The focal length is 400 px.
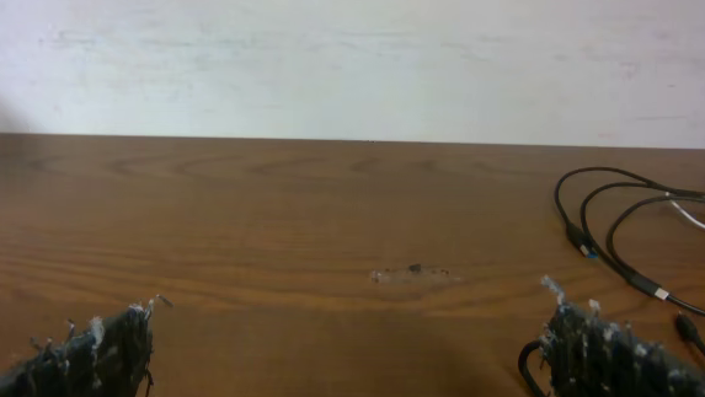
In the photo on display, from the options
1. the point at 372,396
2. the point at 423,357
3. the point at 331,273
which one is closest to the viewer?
the point at 372,396

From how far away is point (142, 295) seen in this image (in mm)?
330

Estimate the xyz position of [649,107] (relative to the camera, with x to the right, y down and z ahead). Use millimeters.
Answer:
(432, -133, 594)

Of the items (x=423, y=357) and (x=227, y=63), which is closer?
(x=423, y=357)

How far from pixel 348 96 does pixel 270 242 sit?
0.931 feet

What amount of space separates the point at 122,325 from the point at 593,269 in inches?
15.79

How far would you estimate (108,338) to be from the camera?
0.078 metres

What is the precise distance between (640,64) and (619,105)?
58mm

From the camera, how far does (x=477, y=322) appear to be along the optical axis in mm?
317

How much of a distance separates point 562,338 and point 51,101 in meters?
0.739

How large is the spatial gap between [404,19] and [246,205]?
32.3 cm

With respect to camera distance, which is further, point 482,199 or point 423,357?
point 482,199

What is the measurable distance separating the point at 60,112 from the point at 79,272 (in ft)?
1.254

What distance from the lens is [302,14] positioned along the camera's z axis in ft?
1.743

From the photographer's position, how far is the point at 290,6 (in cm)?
52.7

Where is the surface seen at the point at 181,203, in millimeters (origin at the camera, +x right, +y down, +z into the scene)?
(-199, 6, 456)

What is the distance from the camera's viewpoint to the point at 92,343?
75 millimetres

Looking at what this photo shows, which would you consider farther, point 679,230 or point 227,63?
point 227,63

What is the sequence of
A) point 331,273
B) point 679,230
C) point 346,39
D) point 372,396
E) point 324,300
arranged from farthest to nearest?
point 346,39 > point 679,230 > point 331,273 > point 324,300 > point 372,396

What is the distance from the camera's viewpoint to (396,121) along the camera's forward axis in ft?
1.994

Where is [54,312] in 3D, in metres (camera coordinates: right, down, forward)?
(-0.240, 0.092, 0.310)

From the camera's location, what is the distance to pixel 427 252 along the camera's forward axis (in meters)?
0.390

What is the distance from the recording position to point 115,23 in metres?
0.536
